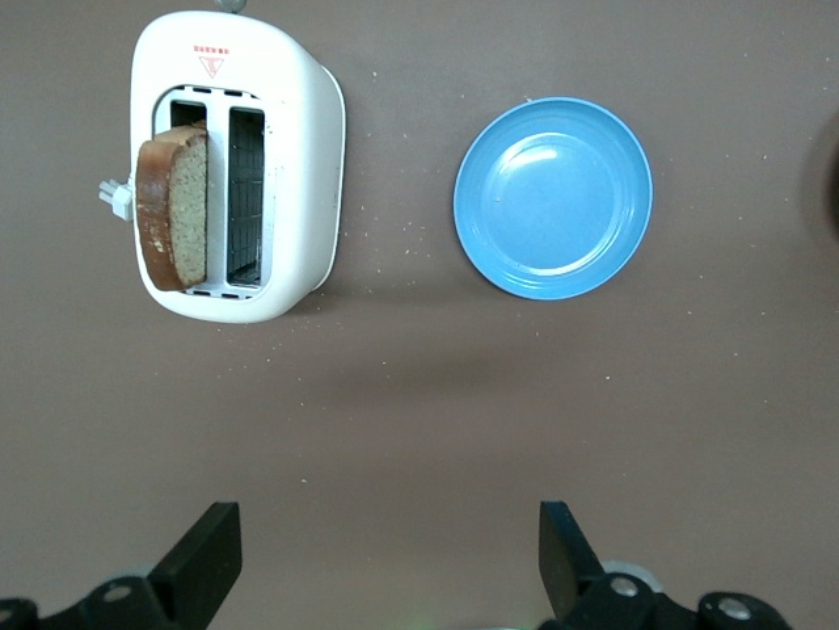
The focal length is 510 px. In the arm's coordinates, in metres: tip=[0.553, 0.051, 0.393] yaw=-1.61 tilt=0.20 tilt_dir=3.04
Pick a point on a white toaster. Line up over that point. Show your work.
White toaster: pixel (303, 156)
Where the gripper would land: (418, 272)
Offset right in the image ≈ -0.078 m
Offset up in the image ≈ 0.117 m
Image right, in the arm's axes = (cos(yaw), sin(yaw)) = (cos(-1.61), sin(-1.61)) = (-0.039, -0.999)
Image up, in the arm's axes = (-sin(yaw), cos(yaw)) = (0.999, -0.039)
Move = offset right × image right + offset up × image up = -0.078 × (-0.039, -0.999) + 0.117 × (0.999, -0.039) = (0.120, 0.073) m
Goal = tip + move = (0.553, 0.051) + (0.120, 0.073) = (0.673, 0.124) m
Length of the move = √(0.120² + 0.073²) = 0.140 m
Lined up before moving (within 0.02 m)? 0.140 ≥ 0.02, so no
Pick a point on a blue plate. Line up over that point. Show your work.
Blue plate: pixel (553, 197)
Where the gripper would land: (418, 272)
Offset right in the image ≈ 0.141 m
Offset up in the image ≈ 0.077 m
Image right, in the arm's axes = (cos(yaw), sin(yaw)) = (cos(-1.61), sin(-1.61)) = (-0.039, -0.999)
Image up, in the arm's axes = (-sin(yaw), cos(yaw)) = (0.999, -0.039)
Move = offset right × image right + offset up × image up = 0.141 × (-0.039, -0.999) + 0.077 × (0.999, -0.039) = (0.071, -0.144) m
Goal = tip + move = (0.553, 0.051) + (0.071, -0.144) = (0.624, -0.093) m
Length of the move = √(0.071² + (-0.144)²) = 0.161 m
Lined up before moving (within 0.02 m)? 0.161 ≥ 0.02, so no
